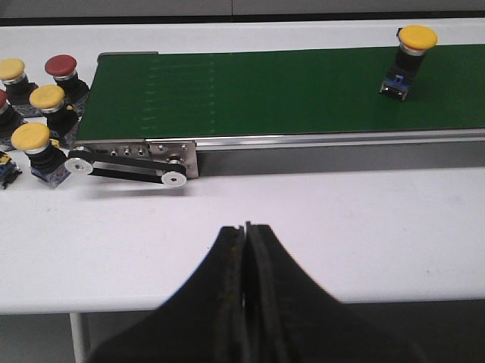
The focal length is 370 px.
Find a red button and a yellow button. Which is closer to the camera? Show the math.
Red button: at (59, 66), depth ~ 46.6 cm
Yellow button: at (417, 37), depth ~ 38.9 cm
Compare the depths: 38.9 < 46.6
Closer: yellow button
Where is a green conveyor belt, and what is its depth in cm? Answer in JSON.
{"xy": [147, 96], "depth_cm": 44.0}
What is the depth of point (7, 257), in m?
0.391
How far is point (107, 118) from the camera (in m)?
0.417
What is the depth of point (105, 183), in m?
0.449
